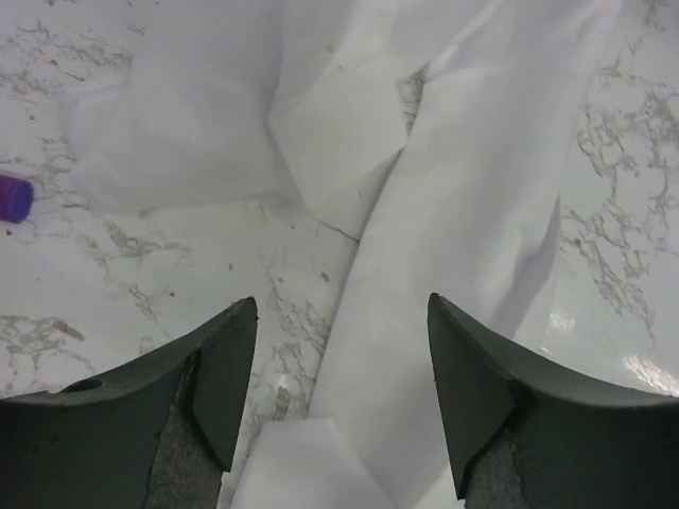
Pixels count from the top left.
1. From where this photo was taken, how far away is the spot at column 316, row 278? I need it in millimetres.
Estimated at 262 mm.
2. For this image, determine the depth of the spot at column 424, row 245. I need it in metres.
I'd say 0.268 m.
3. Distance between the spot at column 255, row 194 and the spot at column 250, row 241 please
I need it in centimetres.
Around 2.9 cm.
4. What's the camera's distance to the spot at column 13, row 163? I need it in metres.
It's 0.250 m away.
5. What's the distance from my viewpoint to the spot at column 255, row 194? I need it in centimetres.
I'd estimate 26.0 cm.
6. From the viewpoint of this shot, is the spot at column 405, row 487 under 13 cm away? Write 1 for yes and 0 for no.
0
